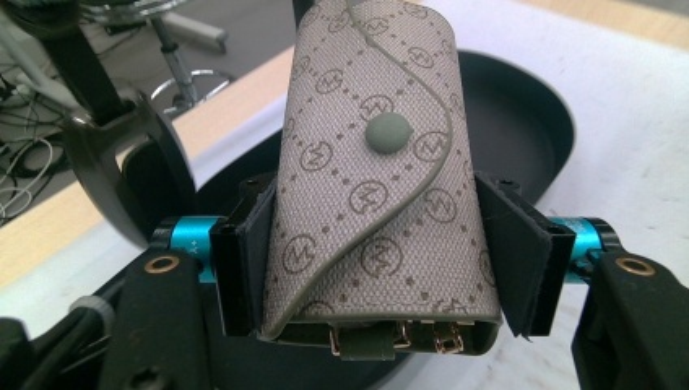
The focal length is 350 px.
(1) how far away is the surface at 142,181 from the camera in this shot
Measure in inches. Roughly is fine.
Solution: 6 inches.
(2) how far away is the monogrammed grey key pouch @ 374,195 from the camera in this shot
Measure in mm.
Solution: Depth: 80 millimetres.
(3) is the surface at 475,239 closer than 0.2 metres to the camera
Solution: yes
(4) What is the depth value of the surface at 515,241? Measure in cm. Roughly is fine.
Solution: It's 8 centimetres away.
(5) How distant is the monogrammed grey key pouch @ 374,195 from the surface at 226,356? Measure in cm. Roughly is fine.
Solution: The distance is about 15 centimetres.
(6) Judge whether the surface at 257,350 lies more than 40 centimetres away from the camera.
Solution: no
